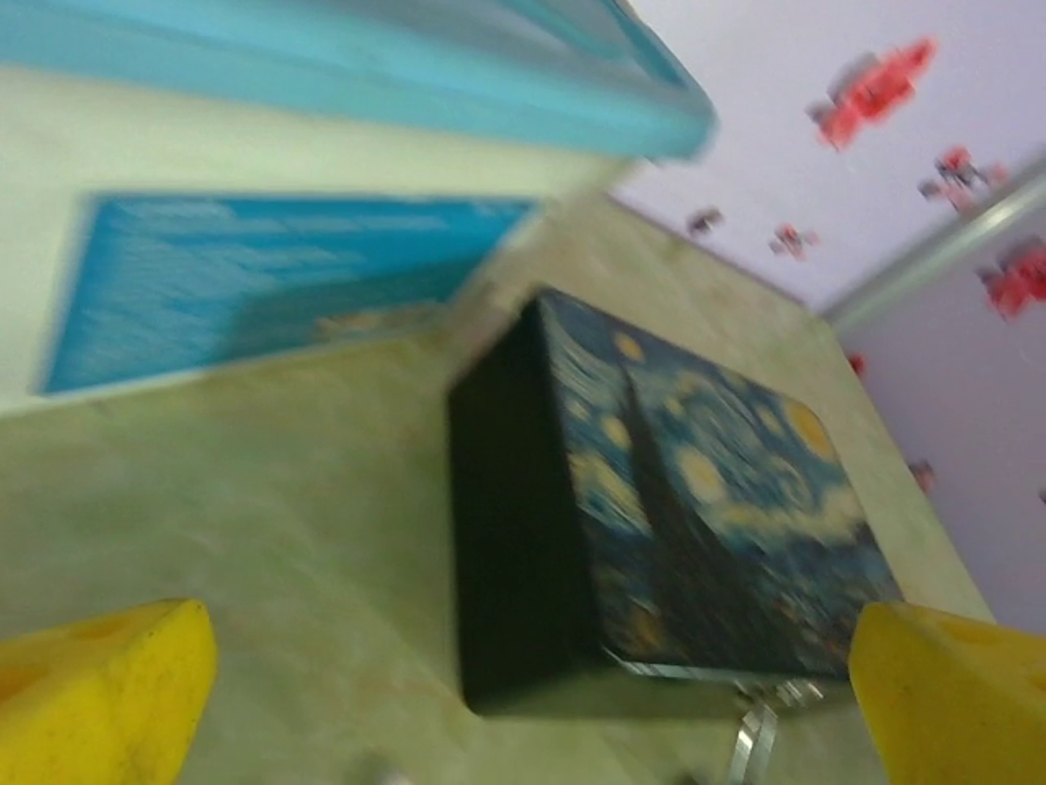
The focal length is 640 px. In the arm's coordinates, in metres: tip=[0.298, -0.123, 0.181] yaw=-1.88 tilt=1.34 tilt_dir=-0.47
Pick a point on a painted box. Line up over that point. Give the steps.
Painted box: at (659, 511)
Where the gripper would land: below the image
Error right in the image ≈ 0.123 m
Error up in the image ≈ 0.109 m
Image right, in the arm's axes = (cos(yaw), sin(yaw)) = (cos(-1.88), sin(-1.88)) = (-0.304, -0.953)
Image up, in the arm's axes = (-sin(yaw), cos(yaw)) = (0.953, -0.304)
Move = error right · image right + error up · image up = 0.123 · (-0.304, -0.953) + 0.109 · (0.953, -0.304) = (0.066, -0.150) m
New position = tip + move = (0.298, -0.123) + (0.066, -0.150) = (0.364, -0.273) m
Length of the move = √(0.066² + (-0.150)²) = 0.164 m
Lined up before moving (within 0.02 m)? 0.164 ≥ 0.02, so no
